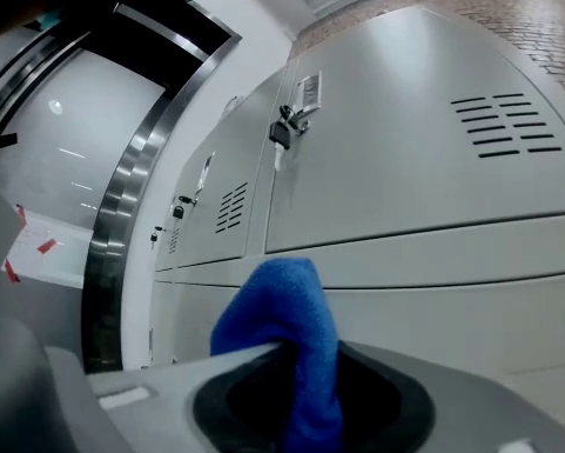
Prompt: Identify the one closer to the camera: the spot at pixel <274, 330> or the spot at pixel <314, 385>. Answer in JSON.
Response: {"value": "spot at pixel <314, 385>"}

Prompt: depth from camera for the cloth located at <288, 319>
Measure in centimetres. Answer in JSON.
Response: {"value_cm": 8.8}

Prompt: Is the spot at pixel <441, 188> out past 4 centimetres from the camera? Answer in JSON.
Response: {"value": true}

